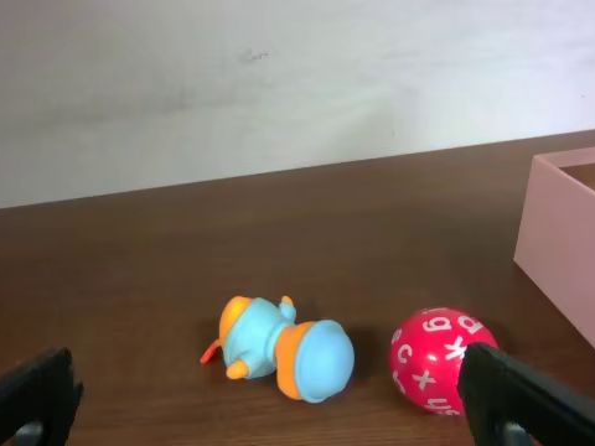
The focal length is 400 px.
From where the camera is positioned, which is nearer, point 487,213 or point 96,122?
point 487,213

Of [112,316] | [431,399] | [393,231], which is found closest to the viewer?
[431,399]

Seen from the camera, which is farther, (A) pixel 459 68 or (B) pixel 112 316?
(A) pixel 459 68

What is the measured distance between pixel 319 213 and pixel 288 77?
204 mm

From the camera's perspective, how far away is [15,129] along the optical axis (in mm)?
577

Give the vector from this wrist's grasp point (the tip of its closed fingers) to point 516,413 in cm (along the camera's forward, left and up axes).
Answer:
(-1.7, -4.8, -0.2)

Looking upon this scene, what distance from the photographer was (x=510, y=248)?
39.7cm

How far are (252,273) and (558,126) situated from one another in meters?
0.51

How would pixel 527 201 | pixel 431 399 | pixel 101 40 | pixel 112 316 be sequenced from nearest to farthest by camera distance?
1. pixel 431 399
2. pixel 527 201
3. pixel 112 316
4. pixel 101 40

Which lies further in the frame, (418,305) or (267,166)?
(267,166)

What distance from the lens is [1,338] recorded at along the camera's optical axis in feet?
1.19

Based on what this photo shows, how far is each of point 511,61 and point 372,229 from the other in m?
0.33

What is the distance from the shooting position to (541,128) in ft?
2.00

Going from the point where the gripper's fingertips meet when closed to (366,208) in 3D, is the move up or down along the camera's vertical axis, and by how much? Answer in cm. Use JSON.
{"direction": "up", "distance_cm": 5.1}

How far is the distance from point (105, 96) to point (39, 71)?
3.75 inches

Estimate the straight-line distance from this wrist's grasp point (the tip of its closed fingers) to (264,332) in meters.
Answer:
0.19

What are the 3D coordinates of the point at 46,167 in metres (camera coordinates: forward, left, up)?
(0.607, 0.395, 0.087)

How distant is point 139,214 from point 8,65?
0.28m

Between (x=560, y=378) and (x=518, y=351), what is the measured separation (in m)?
0.03

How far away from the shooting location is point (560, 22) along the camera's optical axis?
539 millimetres

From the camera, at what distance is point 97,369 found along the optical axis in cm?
31.9

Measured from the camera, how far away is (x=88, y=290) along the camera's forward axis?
41.5cm

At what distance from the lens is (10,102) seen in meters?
0.56

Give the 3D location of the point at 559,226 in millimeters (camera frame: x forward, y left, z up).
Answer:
(302, -190, -2)

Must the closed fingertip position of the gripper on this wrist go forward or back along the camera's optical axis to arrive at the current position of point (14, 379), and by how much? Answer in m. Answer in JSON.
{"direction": "back", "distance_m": 0.023}

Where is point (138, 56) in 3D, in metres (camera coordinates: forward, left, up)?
(0.536, 0.218, 0.228)

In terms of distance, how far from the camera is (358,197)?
1.705 ft
